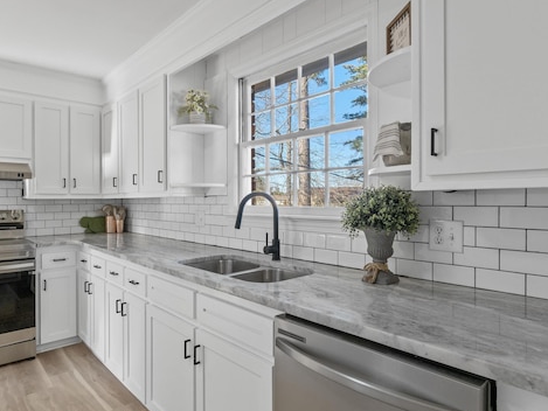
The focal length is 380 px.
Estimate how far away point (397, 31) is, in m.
1.483
